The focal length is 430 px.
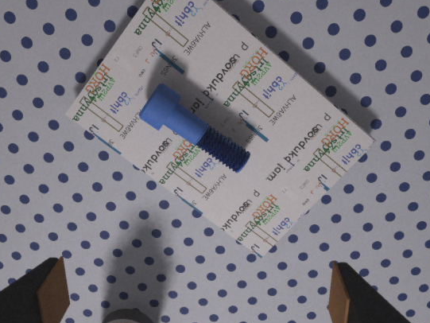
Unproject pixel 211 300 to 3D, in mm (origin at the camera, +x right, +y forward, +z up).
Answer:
(-4, 418, -135)

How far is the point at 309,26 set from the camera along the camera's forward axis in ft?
1.081

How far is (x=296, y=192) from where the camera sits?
0.357 metres

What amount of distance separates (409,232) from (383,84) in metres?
0.139

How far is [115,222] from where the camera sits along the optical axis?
0.392 m

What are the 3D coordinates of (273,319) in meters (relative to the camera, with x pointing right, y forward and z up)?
(0.058, 0.423, -0.155)

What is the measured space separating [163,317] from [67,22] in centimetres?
28.4

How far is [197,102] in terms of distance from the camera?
33.4 centimetres

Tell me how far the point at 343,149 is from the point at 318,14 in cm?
10.6

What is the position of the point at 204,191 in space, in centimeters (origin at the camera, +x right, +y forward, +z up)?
(-0.9, 35.9, -2.5)

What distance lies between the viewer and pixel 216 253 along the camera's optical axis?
0.400m

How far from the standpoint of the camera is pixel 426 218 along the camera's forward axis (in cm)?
38.1

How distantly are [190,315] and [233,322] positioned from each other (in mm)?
43

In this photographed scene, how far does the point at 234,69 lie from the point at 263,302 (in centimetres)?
22.6

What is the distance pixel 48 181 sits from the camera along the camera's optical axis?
0.380 metres

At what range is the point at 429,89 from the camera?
1.124 feet

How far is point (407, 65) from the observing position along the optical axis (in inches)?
13.27

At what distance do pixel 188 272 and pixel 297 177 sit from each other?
142mm
